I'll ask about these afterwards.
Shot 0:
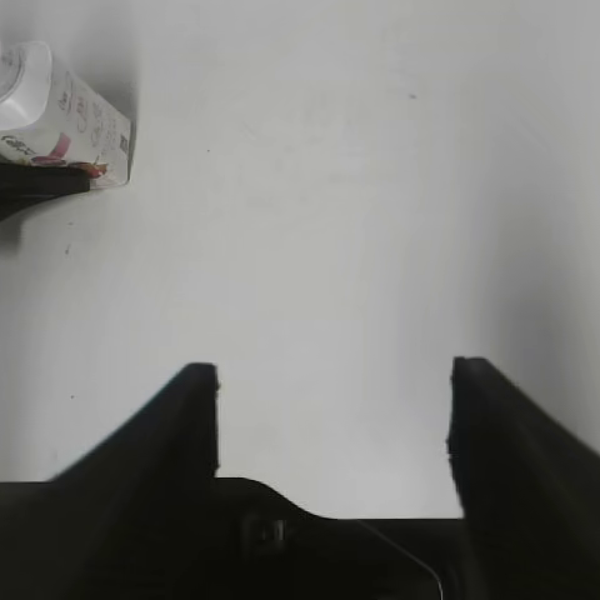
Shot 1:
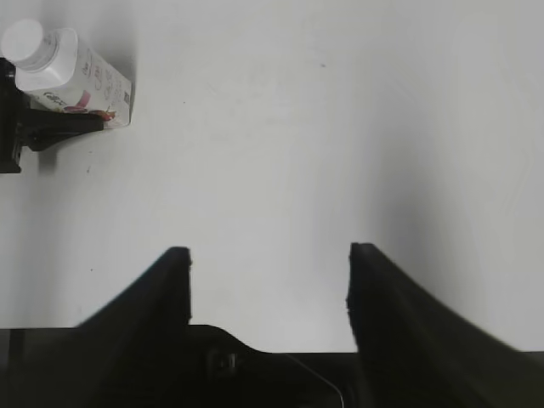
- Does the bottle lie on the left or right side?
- Left
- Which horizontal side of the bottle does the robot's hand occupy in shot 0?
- Right
